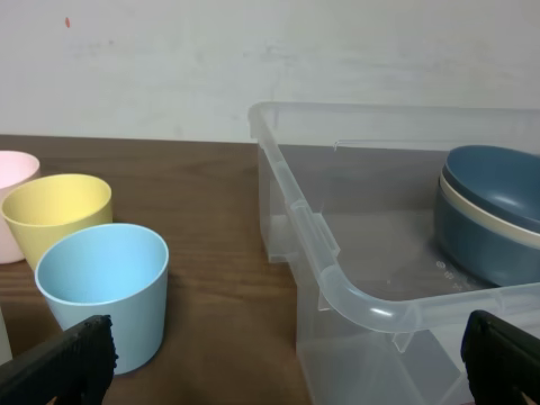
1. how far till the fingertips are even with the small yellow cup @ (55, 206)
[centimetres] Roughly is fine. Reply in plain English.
Looks like 21 centimetres.
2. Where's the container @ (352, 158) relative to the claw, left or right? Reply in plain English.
The answer is right.
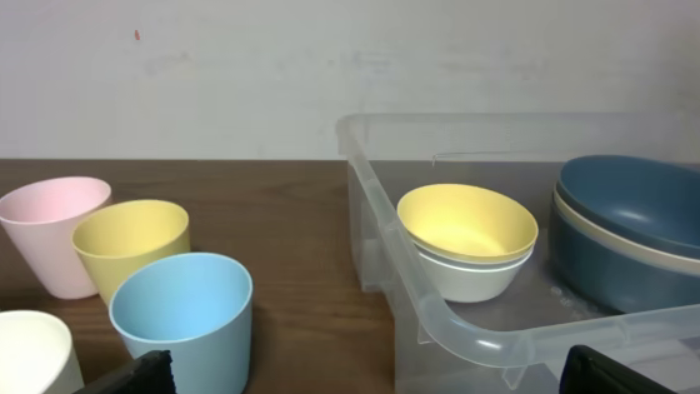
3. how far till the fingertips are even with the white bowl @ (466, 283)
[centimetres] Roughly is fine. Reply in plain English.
Looks like 21 centimetres.
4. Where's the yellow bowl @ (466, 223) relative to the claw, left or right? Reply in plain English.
The answer is right.
